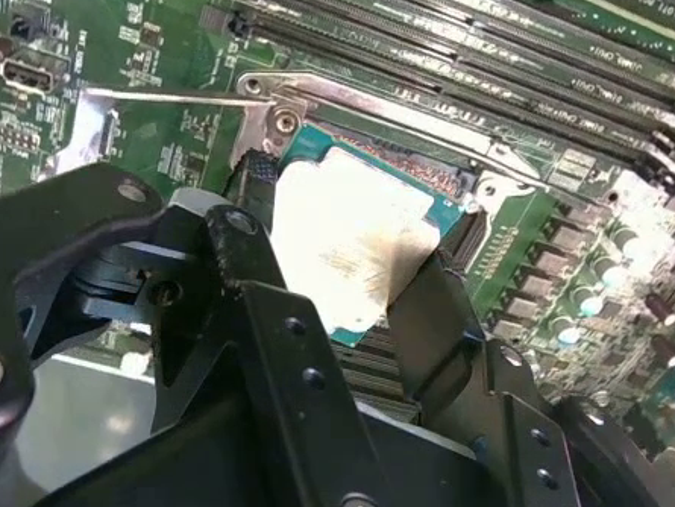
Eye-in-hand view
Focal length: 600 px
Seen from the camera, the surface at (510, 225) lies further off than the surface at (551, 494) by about 13 cm.
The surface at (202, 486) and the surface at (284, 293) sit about 3 cm from each other.
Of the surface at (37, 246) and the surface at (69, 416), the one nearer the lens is the surface at (37, 246).
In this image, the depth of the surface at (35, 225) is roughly 8 cm.
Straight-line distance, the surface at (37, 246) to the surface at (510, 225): 17 cm.
